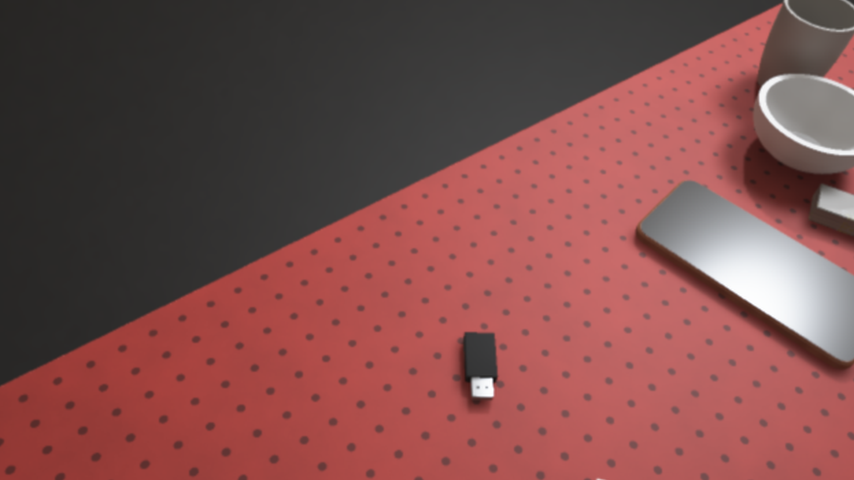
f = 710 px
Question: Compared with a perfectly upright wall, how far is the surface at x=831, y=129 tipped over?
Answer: 45 degrees

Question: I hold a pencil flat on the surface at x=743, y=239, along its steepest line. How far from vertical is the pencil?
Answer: 90 degrees

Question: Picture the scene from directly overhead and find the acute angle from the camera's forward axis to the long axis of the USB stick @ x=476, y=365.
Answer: 4 degrees

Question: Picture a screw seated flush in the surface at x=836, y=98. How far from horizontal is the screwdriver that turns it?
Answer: 8 degrees

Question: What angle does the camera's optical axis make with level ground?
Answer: 50 degrees

